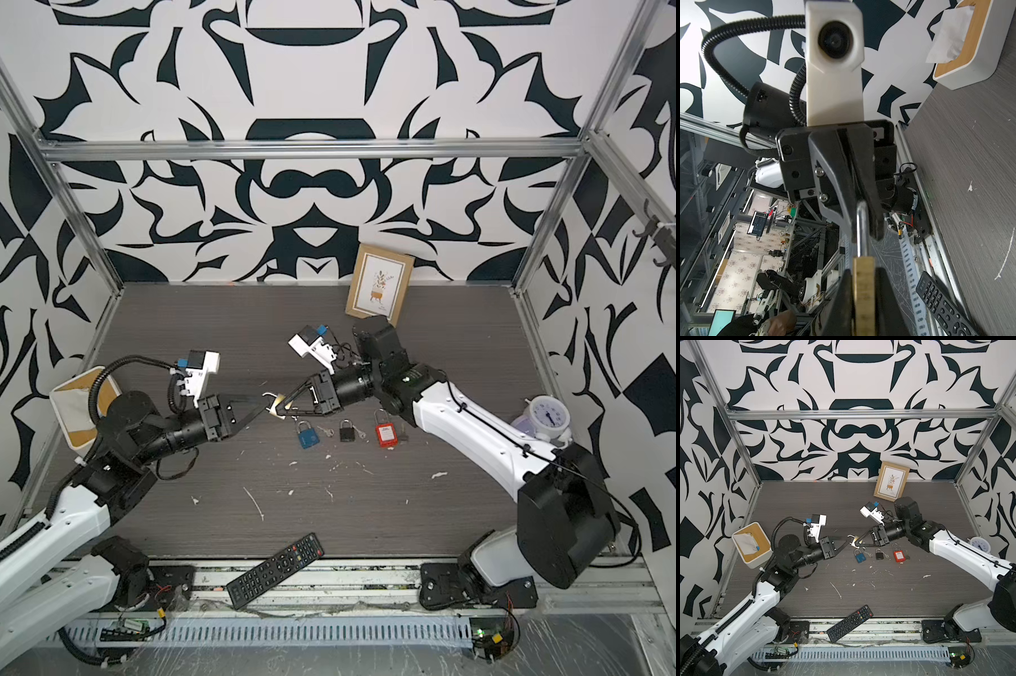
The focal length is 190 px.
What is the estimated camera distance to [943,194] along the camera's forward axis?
0.40 metres

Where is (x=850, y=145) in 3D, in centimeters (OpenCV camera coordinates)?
(0.2, -1.5, 13.2)

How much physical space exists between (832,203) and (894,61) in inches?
21.74

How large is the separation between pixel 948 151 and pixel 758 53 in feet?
1.83

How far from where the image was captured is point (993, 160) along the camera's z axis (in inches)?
12.12

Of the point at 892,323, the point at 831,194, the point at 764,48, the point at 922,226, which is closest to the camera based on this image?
the point at 892,323

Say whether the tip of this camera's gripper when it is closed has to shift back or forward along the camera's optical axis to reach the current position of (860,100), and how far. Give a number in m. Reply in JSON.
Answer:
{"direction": "forward", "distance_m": 0.048}

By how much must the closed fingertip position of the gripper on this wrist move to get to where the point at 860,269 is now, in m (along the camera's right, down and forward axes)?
(-0.002, -0.016, -0.023)

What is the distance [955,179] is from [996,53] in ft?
0.80

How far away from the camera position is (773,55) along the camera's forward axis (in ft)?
1.81

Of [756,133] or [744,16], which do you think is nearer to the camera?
[756,133]

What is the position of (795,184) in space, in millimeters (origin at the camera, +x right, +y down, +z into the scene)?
(-44, 13, 163)

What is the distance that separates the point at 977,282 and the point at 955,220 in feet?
0.33

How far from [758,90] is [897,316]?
223mm

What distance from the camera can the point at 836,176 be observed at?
110 mm

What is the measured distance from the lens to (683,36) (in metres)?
0.53

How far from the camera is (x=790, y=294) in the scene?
4.143 feet

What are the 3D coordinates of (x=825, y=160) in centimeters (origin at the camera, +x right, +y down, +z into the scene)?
(-1.4, -0.4, 12.0)

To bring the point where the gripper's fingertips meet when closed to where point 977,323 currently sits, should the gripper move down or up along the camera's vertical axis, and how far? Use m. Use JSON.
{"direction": "down", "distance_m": 0.170}

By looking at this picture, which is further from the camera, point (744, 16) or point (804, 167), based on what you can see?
point (744, 16)

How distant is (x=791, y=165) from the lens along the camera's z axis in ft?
0.51

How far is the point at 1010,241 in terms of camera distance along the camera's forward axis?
253 millimetres

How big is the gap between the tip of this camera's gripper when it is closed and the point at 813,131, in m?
0.09

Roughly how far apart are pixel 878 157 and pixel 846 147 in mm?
41

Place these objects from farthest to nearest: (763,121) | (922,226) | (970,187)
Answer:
(922,226) → (970,187) → (763,121)

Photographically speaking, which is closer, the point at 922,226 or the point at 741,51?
the point at 922,226

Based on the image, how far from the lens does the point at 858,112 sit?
5.80 inches
